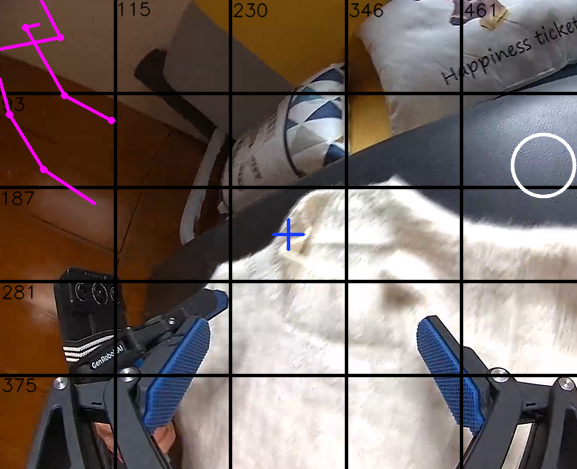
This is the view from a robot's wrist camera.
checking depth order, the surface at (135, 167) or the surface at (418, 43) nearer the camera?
the surface at (418, 43)

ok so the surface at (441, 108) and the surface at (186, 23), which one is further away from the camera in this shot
the surface at (186, 23)

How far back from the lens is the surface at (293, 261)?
21.6 centimeters

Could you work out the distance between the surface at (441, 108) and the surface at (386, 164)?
26.7 centimeters

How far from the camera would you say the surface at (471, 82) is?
29.2 centimeters

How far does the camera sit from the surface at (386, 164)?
20.0 centimeters

